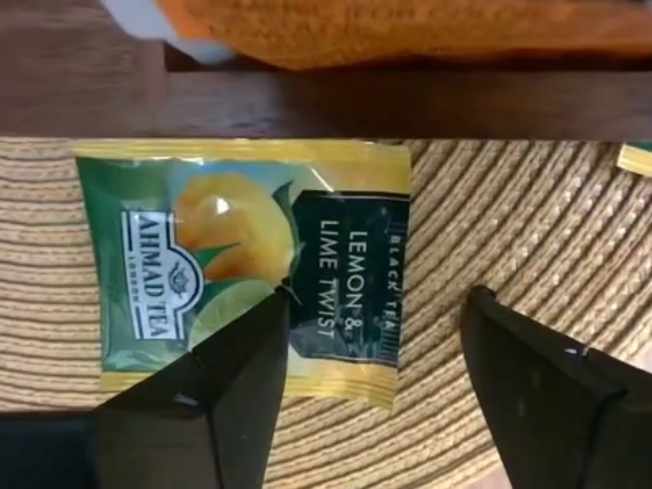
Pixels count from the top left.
Which one is less deep in the scene, the spot at pixel [265, 359] or the spot at pixel [273, 182]? Tell me briefly. I'd say the spot at pixel [265, 359].
If you measured straight from the spot at pixel [273, 182] to the spot at pixel [265, 359] with a ruler, what would you get? Answer in centimetres. Tell me briefly. It's about 4.1 cm.
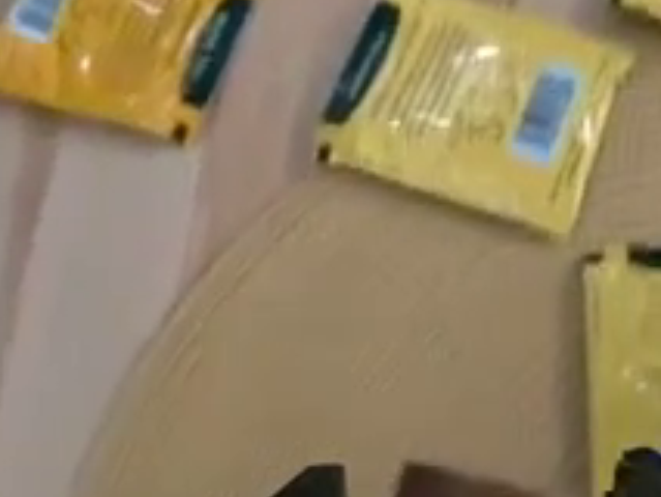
If you measured straight from the spot at pixel [187, 352] to the spot at pixel [389, 427] with a ruler, what would you get? Answer in centimetres. Tell me briefly. It's about 5.8 cm.
